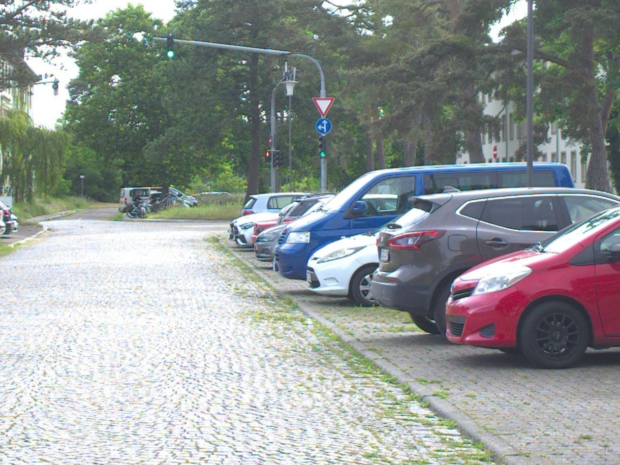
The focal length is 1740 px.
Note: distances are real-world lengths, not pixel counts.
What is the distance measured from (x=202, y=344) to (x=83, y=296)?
7.75m

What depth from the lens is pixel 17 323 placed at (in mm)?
19491

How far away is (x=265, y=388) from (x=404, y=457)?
11.0 ft

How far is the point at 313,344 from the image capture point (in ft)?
60.2

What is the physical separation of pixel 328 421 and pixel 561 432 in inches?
60.5

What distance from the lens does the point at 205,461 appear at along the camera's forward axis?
9703 millimetres

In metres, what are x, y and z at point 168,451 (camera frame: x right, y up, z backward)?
(-0.81, -1.25, -10.02)

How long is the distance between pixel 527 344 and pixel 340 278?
9.23 metres

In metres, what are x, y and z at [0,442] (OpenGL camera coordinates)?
(-1.86, -1.25, -10.44)

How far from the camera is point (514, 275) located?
15329mm

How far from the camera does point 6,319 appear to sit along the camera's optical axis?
20432 millimetres

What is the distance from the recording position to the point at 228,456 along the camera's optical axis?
992 centimetres

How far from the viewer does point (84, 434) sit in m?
10.7

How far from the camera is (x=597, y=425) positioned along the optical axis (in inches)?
466

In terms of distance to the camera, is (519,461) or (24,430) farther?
(24,430)

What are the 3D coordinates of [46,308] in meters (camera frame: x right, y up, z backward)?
(-3.42, -0.98, -22.51)

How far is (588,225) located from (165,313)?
279 inches

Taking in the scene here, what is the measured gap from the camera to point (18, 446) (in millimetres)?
10167

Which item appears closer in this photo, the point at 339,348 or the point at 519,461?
the point at 519,461

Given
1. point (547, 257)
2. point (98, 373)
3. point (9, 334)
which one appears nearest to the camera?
point (98, 373)

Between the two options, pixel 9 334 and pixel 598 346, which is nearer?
pixel 598 346

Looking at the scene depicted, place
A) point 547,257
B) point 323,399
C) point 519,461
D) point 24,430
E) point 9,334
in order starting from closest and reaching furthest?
point 519,461
point 24,430
point 323,399
point 547,257
point 9,334

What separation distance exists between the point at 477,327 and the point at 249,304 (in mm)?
9101
